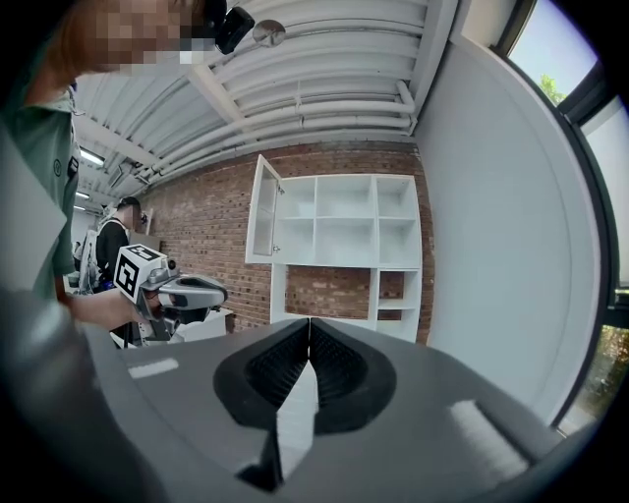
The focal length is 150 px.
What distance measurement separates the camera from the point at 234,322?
1.450m

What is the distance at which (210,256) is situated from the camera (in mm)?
1583

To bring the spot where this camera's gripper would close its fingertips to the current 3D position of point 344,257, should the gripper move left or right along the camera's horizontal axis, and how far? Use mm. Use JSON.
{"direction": "right", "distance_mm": 282}

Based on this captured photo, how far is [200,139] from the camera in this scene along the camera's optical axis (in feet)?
4.120

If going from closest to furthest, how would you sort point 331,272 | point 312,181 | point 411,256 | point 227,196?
1. point 411,256
2. point 312,181
3. point 331,272
4. point 227,196

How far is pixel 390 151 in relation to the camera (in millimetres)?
1313

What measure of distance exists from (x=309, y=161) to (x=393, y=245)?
1.185 metres

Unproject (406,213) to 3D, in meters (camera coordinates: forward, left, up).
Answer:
(1.046, -0.748, 0.266)

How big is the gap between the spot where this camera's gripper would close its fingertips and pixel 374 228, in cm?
97.9

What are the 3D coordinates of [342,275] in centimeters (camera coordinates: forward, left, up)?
(128.1, -27.3, -24.8)

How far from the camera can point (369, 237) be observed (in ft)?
3.915

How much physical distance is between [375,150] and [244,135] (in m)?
1.429

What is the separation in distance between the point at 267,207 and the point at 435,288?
155.8cm

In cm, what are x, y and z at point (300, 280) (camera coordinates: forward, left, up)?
(135.4, 10.3, -30.6)

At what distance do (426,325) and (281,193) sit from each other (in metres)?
1.751

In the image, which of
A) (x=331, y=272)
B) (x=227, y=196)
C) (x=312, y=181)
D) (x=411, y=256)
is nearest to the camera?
(x=411, y=256)

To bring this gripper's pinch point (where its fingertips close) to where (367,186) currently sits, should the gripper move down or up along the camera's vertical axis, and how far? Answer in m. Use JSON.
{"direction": "up", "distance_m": 0.555}

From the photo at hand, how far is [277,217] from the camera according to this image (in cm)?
108.4

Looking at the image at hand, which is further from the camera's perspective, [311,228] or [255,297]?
[255,297]

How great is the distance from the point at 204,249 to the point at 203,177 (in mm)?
1063

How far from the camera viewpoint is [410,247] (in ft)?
3.236

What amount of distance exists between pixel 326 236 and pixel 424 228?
36.40 inches

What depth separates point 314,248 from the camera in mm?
1025

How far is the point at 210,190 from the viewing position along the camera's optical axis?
169.1 cm

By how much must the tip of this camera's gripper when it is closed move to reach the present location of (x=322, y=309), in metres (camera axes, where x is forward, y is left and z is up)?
(1.181, -0.110, -0.514)

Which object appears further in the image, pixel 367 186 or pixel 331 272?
pixel 331 272
